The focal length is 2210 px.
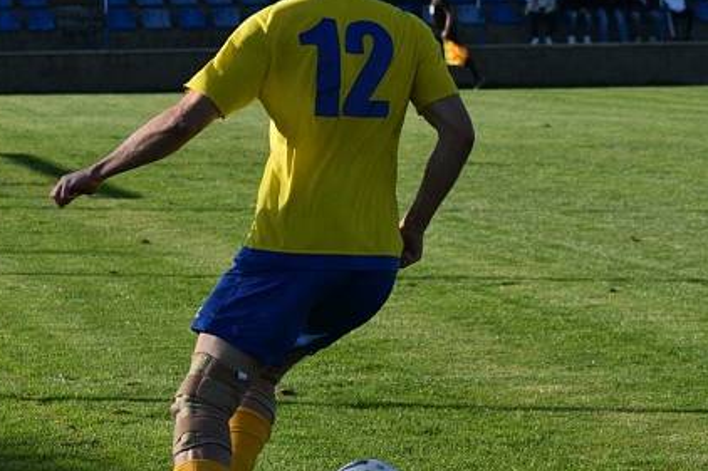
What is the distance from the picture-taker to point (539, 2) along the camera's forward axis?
4017 centimetres

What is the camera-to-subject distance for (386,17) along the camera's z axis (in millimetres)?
5836

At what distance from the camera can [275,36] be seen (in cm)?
574

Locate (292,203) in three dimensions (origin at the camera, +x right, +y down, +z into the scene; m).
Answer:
(-0.16, -0.08, 5.78)

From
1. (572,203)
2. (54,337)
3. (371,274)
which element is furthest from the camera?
(572,203)

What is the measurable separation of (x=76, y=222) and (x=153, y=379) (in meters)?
6.40

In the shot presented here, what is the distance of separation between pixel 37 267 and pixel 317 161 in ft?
23.5

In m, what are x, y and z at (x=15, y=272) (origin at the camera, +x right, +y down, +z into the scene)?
(-1.91, 0.21, 12.50)

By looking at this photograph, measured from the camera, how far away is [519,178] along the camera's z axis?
18.7 metres

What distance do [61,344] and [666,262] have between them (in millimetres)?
4333

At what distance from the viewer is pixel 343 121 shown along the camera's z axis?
5.79m

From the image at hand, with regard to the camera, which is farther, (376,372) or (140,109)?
(140,109)

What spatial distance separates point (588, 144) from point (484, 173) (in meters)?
3.63

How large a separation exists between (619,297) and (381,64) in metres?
5.83

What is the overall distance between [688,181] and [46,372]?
9965 mm

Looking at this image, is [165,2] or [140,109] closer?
[140,109]

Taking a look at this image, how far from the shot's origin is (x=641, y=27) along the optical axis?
4079cm

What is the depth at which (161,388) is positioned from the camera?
8.83 m

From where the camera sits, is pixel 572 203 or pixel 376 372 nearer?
pixel 376 372

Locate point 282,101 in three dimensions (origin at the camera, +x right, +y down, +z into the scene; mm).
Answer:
(-186, -351, 5778)

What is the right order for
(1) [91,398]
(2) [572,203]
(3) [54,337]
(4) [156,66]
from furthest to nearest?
1. (4) [156,66]
2. (2) [572,203]
3. (3) [54,337]
4. (1) [91,398]

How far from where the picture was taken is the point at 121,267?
1275 centimetres

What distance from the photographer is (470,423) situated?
815 centimetres
